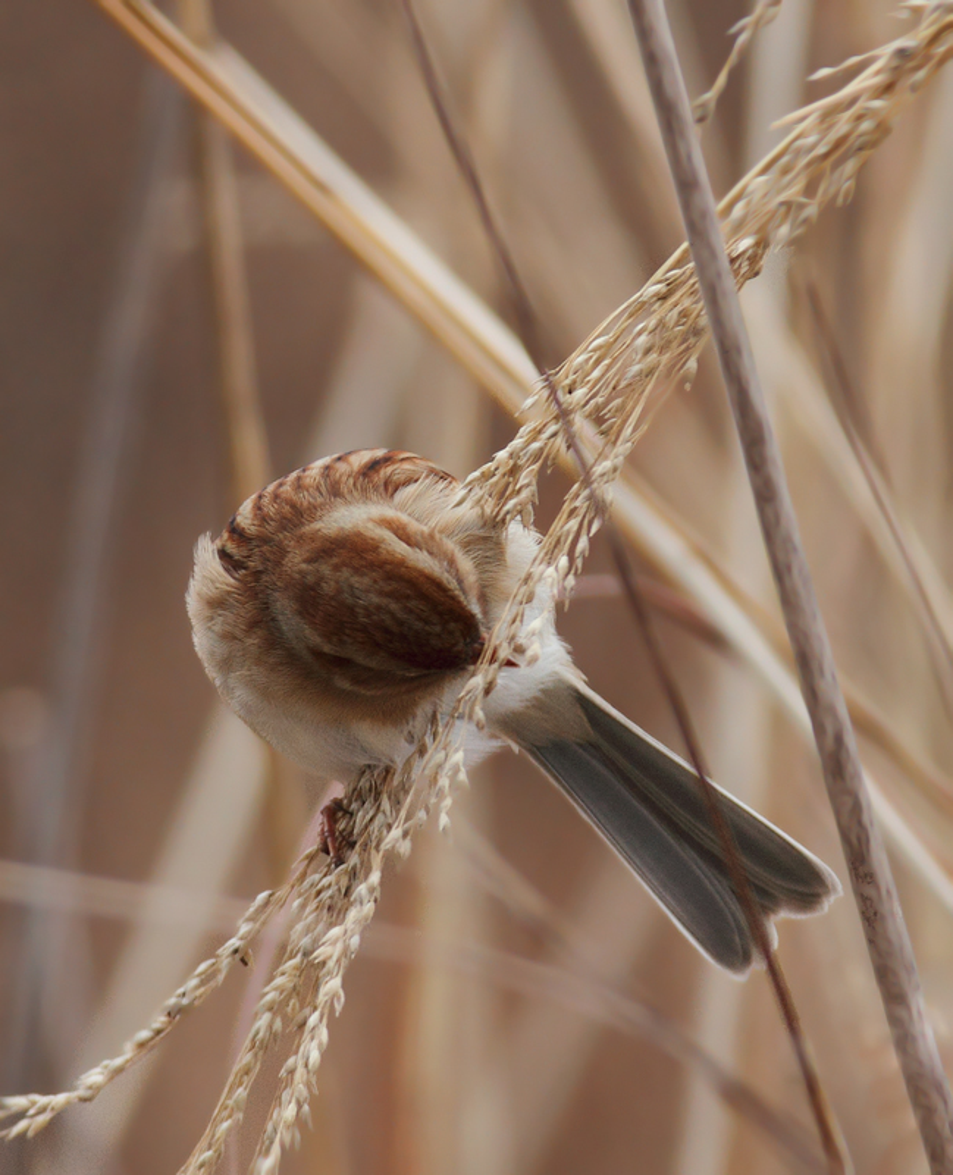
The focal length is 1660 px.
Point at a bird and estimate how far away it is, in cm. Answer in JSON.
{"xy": [407, 644], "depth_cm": 23.9}
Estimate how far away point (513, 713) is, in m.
0.281
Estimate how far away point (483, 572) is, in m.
0.261
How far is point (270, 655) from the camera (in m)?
0.264
